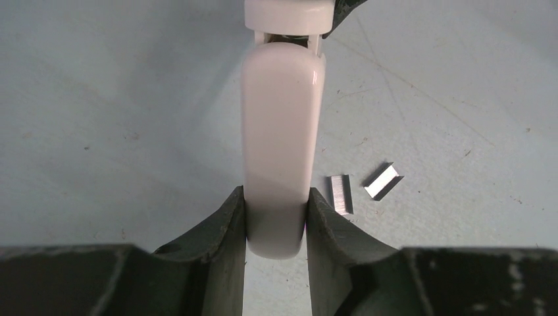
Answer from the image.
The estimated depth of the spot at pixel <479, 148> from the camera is 215 millimetres.
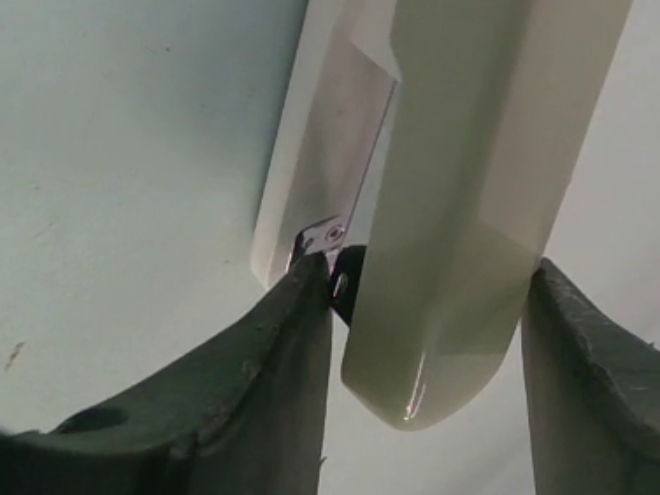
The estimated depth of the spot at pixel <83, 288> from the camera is 131 millimetres.
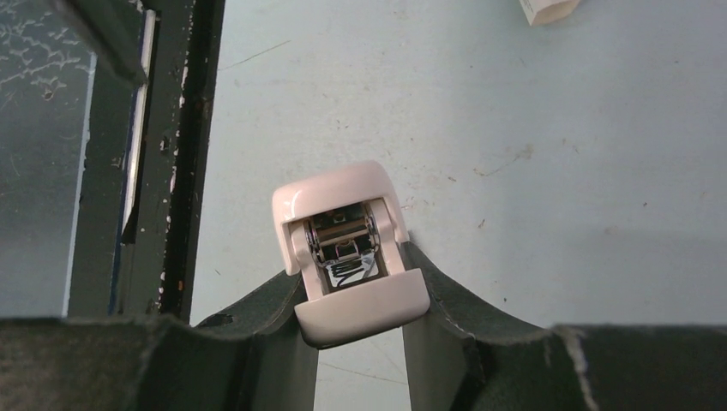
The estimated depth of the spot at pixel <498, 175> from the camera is 255 millimetres.
